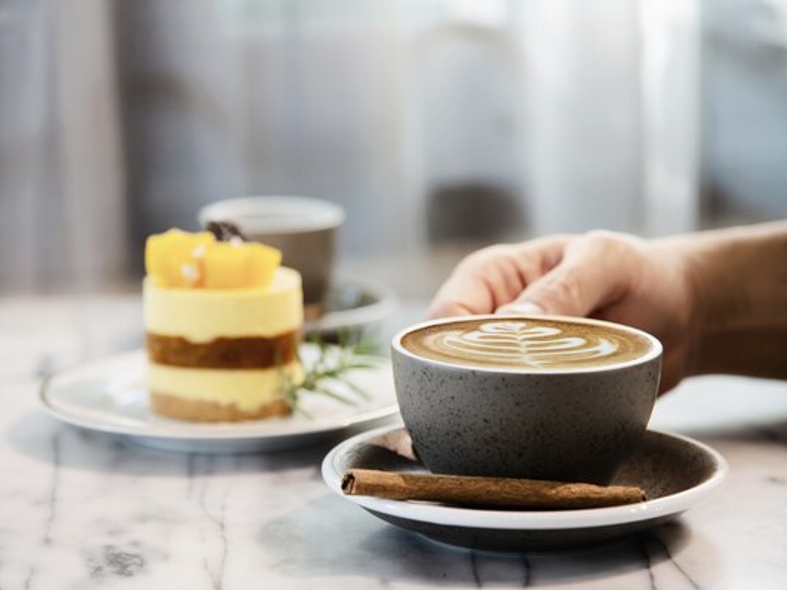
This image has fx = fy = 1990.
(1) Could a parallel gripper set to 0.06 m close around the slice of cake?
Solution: No
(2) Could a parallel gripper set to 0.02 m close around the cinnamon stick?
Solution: Yes
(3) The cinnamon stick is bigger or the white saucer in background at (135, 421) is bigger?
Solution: The white saucer in background
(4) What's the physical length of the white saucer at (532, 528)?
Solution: Approx. 0.142 m
